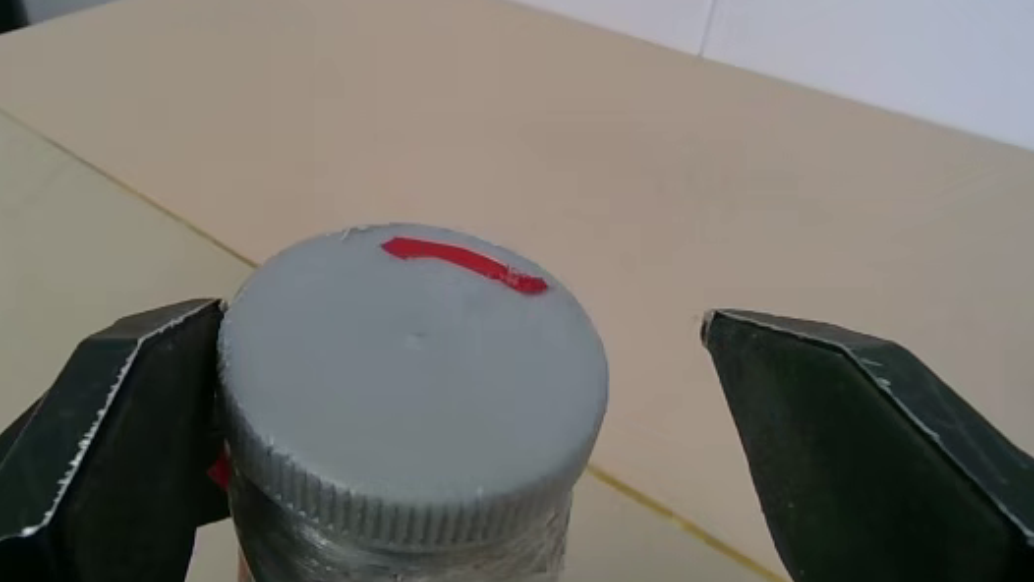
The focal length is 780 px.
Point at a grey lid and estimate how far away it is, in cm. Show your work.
Position in the image: (411, 376)
Edges: (225, 385), (606, 385)
Span in pixels = 606 − 225 = 381 px
Real span ≈ 4.2 cm
Distance = focal length × real span / span in pixels = 780 × 4.2 / 381 = 8.6 cm
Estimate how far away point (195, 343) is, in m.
0.08
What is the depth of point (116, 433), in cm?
6.4
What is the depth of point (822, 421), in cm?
7.5
